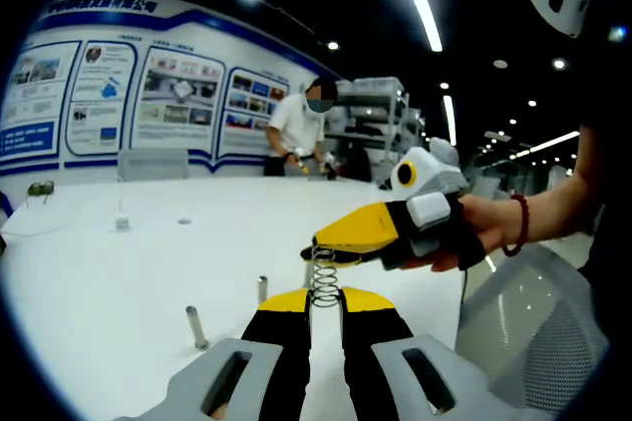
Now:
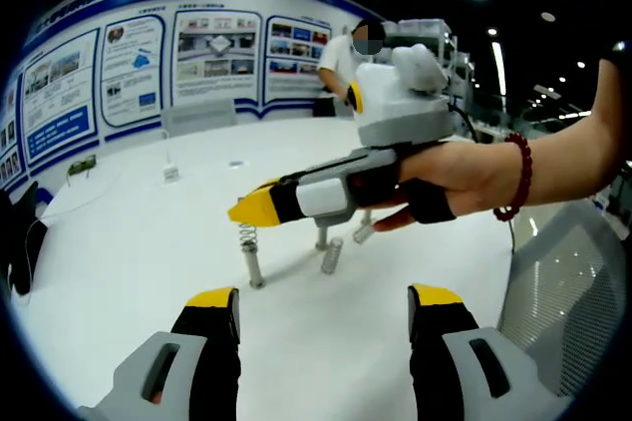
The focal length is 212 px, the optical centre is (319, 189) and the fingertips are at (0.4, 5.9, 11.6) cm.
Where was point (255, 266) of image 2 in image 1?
[199, 329]
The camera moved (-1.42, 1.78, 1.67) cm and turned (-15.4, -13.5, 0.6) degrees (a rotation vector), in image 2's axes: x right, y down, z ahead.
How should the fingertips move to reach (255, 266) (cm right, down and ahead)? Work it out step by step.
Match in image 1: (199, 329)
Lens distortion: too large to triangulate
Depth ≈ 18.6 cm
Right of the camera ≈ -6.1 cm
Down from the camera ≈ 7.4 cm
Offset = (right, down, depth) − fingertips = (-6.1, 7.4, 18.6) − (0.4, 5.9, 11.6) = (-6.5, 1.5, 7.0) cm
Would closing now pinch that exact spot? no
